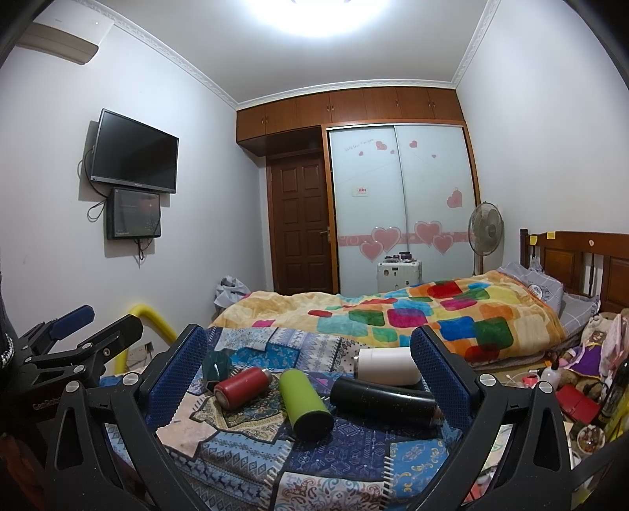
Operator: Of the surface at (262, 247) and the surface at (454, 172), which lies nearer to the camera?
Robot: the surface at (454, 172)
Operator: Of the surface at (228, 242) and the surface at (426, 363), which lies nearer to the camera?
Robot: the surface at (426, 363)
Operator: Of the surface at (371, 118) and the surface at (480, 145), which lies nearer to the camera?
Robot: the surface at (480, 145)
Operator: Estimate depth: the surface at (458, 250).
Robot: approx. 2.06 metres
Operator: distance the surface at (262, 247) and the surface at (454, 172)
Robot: approx. 2.48 metres
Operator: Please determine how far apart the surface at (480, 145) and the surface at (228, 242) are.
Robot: approx. 2.70 metres
